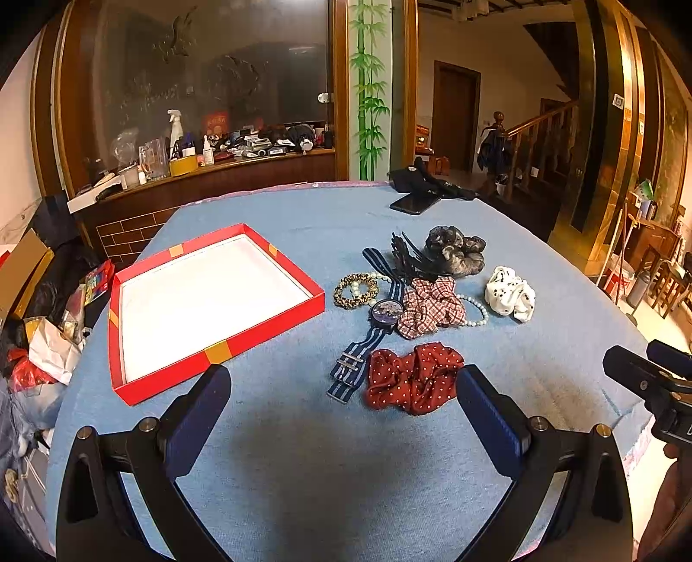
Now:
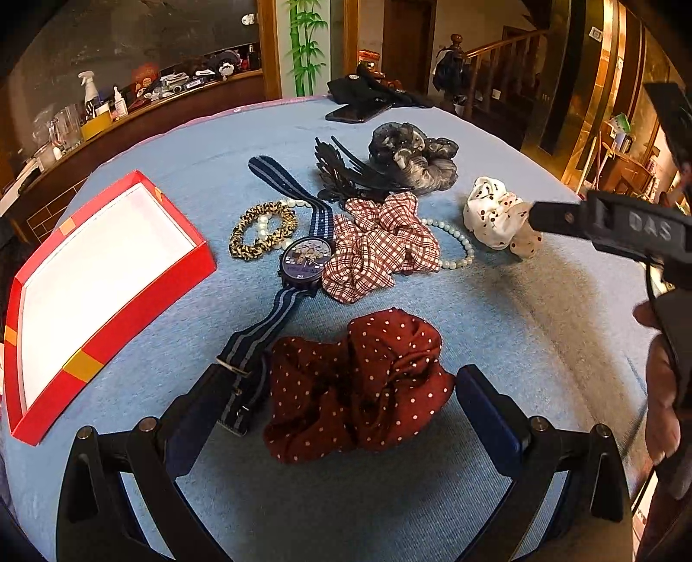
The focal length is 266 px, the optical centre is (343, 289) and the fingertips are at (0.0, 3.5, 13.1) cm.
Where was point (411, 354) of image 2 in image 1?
[446, 360]
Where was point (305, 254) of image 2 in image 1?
[386, 309]
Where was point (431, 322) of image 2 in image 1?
[458, 351]
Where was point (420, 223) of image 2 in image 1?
[455, 296]
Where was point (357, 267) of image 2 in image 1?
[418, 318]
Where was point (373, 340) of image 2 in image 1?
[427, 354]
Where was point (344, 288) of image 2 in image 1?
[409, 330]
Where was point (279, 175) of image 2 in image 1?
[379, 261]
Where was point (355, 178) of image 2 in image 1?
[416, 264]
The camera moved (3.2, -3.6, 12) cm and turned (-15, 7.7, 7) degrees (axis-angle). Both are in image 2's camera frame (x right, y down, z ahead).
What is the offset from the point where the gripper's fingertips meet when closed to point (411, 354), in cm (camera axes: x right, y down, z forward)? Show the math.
Match in image 1: (446, 360)
Lens distortion: too large to triangulate
Depth by eye ≈ 12.0 cm
Right of the camera ≈ 3.2 cm
Down from the camera ≈ 3.1 cm
Offset = (right, down, depth) - fingertips = (3.2, 3.1, 12.0) - (0.0, 3.5, 13.1) = (3.2, -0.4, -1.1) cm
Between the fingers? maybe
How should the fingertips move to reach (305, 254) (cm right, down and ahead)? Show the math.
Match in image 1: (386, 309)
Lens distortion: small
With the camera's turn undone = (386, 309) rotated by (15, -7.7, -7) degrees = (348, 236)
Shift in x = 348 - 305 = 43 px
Pixels from centre = 348 - 343 = 5 px
Depth = (focal length · move right - pixels from centre · move ahead) / shift = (266 · 3.2 - 5 · 12) / 43 = (851.2 - 60) / 43 = 791.2 / 43 = 18.4 cm
Right of the camera = (x - centre x) · depth / focal length = (305 - 343) · 18.4 / 266 = -2.6 cm
Down from the camera = (y - centre y) · depth / focal length = (254 - 289) · 18.4 / 266 = -2.4 cm
Offset = (right, down, depth) - fingertips = (-2.6, -2.4, 18.4) - (0.0, 3.5, 13.1) = (-2.6, -5.9, 5.3) cm
Between the fingers? no
